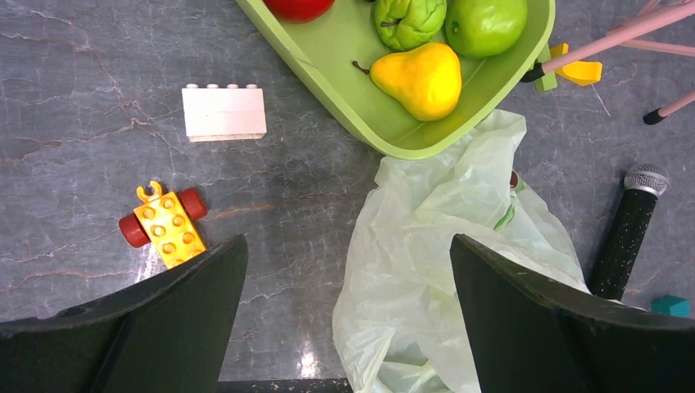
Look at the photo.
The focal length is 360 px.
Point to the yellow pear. <418, 78>
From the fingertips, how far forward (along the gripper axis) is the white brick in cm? 16.0
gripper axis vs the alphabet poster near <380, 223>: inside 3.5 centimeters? alphabet poster not visible
